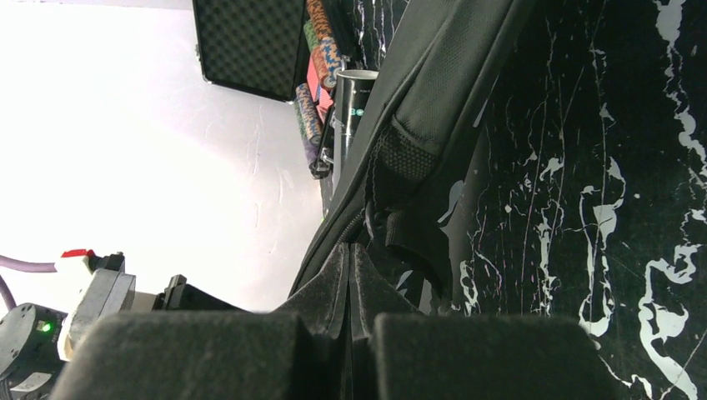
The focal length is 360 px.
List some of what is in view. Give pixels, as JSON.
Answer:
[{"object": "strap", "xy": [419, 238]}]

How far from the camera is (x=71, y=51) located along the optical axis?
2.353ft

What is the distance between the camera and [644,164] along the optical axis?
0.191 m

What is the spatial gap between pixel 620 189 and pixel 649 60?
0.069 meters

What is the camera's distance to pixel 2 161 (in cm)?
68.4

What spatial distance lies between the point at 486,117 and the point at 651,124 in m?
0.128

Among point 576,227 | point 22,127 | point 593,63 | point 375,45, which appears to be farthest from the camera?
point 22,127

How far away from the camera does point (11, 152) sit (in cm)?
68.9

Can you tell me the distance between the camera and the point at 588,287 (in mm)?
230

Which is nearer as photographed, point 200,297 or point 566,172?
point 566,172

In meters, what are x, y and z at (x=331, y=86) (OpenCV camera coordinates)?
(-0.037, -0.192, 0.588)

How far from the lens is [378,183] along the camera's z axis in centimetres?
15.3

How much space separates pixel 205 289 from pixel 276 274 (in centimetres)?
16.3

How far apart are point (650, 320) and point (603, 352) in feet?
0.137

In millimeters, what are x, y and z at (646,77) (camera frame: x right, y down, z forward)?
(153, -66, 186)

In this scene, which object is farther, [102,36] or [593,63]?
[102,36]

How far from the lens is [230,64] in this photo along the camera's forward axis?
761 millimetres

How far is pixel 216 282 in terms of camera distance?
830 mm
